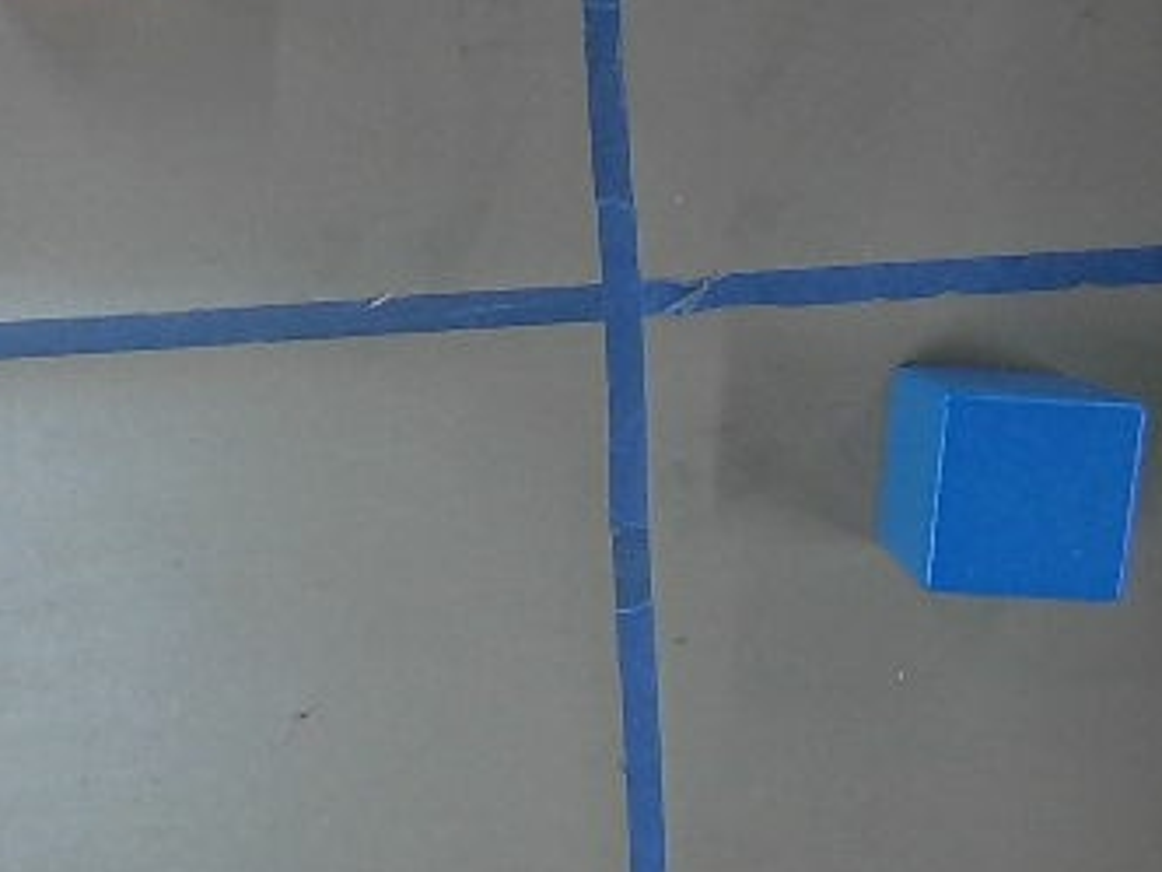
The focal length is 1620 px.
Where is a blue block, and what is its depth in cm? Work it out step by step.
Pixel: (1009, 488)
Edge pixels: (887, 473), (1134, 495)
Size in pixels = √((1134 - 887)² + (495 - 473)²) = 248 px
Physical size ≈ 6.1 cm
Depth = focal length · physical size / size in pixels = 1620 · 6.1 / 248 = 39.8 cm
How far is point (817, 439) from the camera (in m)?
0.433
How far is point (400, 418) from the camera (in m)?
0.434
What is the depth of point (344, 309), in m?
0.430
